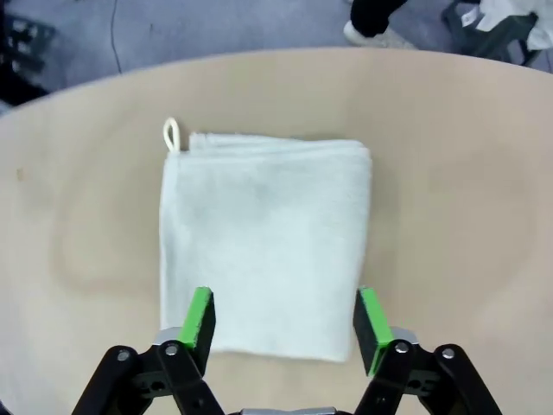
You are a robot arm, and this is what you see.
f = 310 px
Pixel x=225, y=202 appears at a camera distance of 276 millimetres.
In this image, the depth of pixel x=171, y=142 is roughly 283 millimetres.
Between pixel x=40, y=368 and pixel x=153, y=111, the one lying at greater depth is pixel x=40, y=368.
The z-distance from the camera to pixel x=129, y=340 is 309 millimetres.
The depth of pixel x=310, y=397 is 277 millimetres.
